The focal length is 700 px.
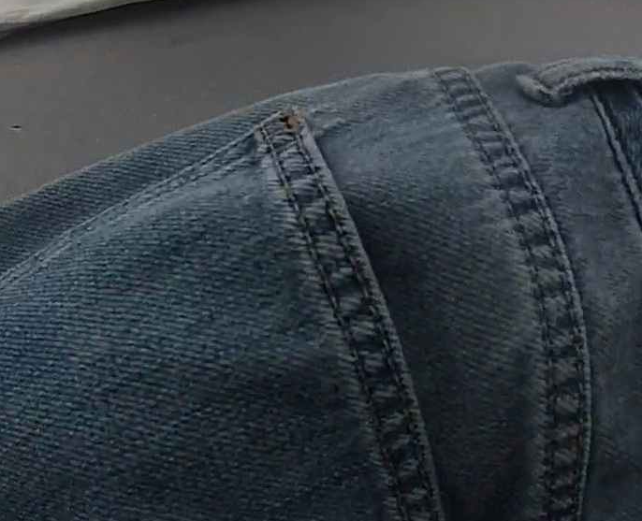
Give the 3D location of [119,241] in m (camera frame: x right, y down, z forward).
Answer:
(-0.039, -0.004, 0.134)

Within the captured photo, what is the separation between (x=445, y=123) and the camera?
5.61 inches

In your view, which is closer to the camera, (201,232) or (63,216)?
(201,232)

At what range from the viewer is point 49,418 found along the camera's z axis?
0.408 feet

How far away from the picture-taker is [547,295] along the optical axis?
0.131m

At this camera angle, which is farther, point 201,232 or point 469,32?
point 469,32

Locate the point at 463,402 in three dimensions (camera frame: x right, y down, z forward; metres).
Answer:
(0.027, 0.026, 0.128)

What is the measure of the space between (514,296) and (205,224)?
6.0cm

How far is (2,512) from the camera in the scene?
120 mm

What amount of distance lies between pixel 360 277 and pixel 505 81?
0.062 m

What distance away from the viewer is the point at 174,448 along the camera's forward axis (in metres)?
0.119

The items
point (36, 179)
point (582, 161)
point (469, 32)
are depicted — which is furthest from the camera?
point (469, 32)

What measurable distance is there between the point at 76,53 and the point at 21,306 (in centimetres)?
21.1

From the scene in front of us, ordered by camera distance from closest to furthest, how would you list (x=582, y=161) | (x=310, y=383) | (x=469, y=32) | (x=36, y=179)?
(x=310, y=383)
(x=582, y=161)
(x=36, y=179)
(x=469, y=32)

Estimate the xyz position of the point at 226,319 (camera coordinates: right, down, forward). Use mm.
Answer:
(-17, 11, 124)

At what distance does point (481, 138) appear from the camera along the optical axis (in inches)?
5.60

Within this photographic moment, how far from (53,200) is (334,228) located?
71 millimetres

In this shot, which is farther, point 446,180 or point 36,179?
point 36,179

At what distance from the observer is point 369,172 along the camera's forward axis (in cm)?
13.3

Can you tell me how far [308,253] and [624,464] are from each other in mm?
78

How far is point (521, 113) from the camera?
5.82 inches

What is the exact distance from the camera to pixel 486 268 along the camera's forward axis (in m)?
0.132

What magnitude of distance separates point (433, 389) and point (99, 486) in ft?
0.212
